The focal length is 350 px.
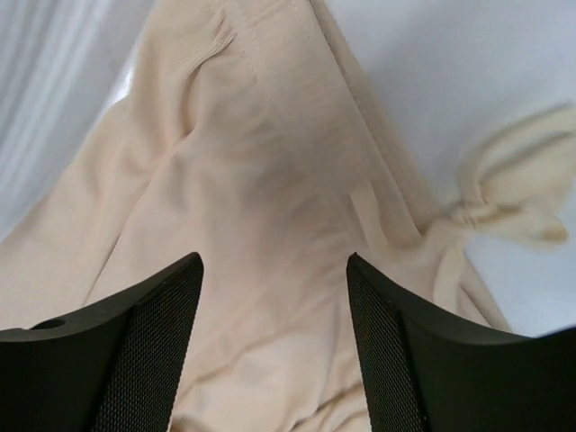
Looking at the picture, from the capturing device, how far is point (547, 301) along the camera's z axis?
0.226 meters

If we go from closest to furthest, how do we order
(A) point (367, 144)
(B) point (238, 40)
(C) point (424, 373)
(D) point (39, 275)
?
1. (C) point (424, 373)
2. (B) point (238, 40)
3. (A) point (367, 144)
4. (D) point (39, 275)

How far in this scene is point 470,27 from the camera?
147 millimetres

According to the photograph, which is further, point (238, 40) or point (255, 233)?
point (255, 233)

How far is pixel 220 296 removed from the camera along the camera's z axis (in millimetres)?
230

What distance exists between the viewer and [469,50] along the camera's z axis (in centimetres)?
15.2

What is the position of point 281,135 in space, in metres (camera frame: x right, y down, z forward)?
(-0.003, -0.042, 0.174)

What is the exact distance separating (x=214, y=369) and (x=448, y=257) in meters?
0.186

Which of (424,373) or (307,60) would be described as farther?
(307,60)

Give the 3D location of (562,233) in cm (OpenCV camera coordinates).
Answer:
(15.6, 0.7, 19.9)

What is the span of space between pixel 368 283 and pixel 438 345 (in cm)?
5.0

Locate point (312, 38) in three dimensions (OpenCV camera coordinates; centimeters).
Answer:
(1.1, -7.9, 15.1)

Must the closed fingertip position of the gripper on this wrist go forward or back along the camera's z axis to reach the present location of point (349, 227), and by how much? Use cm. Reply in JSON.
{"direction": "forward", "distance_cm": 5.1}

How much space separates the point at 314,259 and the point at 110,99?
0.450 feet

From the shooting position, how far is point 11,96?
0.167 m

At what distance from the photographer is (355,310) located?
0.130 m

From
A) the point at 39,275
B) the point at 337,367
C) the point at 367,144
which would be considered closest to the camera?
the point at 367,144

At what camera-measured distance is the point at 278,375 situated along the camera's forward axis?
26.9cm

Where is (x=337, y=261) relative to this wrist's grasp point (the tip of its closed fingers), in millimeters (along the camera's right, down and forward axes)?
(36, 8, 63)

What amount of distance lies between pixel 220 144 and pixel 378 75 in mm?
82

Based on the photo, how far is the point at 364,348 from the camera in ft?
0.382

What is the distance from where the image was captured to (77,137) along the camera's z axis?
177 millimetres

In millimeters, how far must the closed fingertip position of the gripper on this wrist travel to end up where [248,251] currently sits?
64

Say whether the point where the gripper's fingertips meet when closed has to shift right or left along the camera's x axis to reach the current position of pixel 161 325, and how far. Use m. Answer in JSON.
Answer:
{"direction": "left", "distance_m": 0.031}

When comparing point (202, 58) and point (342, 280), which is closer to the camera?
point (202, 58)

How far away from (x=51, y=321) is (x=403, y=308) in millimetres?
83

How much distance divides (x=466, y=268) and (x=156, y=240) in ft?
0.616
